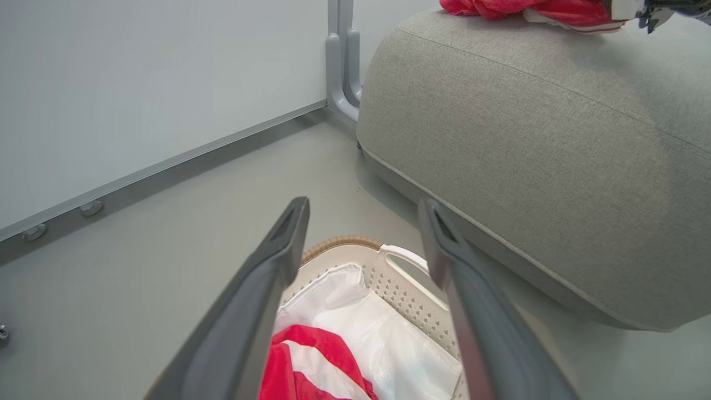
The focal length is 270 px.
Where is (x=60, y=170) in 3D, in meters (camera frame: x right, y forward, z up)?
(-0.462, 0.398, 0.031)

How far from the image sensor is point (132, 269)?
0.436 metres

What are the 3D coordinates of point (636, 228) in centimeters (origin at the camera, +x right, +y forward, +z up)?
(29.7, 27.3, -4.0)

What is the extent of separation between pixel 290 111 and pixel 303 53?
13.6cm

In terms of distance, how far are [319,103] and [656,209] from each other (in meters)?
0.658

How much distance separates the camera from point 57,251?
1.456 feet

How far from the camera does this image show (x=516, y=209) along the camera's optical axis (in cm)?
35.5

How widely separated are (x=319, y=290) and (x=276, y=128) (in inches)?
20.19

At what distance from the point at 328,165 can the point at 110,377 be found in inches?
20.15

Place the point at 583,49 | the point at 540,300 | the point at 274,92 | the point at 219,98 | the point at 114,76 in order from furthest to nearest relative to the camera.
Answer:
the point at 274,92
the point at 219,98
the point at 540,300
the point at 114,76
the point at 583,49

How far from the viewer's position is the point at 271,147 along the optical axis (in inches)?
26.82

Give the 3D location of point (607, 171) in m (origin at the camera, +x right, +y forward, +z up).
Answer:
(0.264, 0.275, 0.020)

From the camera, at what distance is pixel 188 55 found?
445 mm

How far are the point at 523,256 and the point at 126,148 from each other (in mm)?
659

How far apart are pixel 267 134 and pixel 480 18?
21.37 inches

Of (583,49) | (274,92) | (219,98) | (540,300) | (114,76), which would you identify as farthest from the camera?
(274,92)

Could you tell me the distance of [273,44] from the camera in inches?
21.33

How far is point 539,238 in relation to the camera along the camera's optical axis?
13.85 inches

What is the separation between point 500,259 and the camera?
435 millimetres

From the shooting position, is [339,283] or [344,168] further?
[344,168]

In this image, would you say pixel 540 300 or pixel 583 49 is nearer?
pixel 583 49

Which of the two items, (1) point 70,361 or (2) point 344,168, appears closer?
(1) point 70,361

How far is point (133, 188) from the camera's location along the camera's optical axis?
1.819 feet
